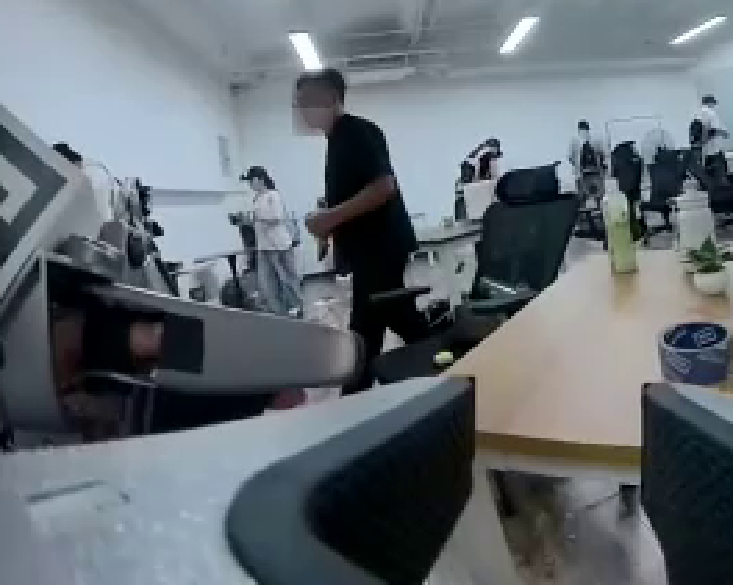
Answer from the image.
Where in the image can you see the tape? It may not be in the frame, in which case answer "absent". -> (701, 353)
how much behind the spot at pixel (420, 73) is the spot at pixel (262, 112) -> 0.80 m
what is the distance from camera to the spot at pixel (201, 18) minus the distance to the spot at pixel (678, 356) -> 3.89 m
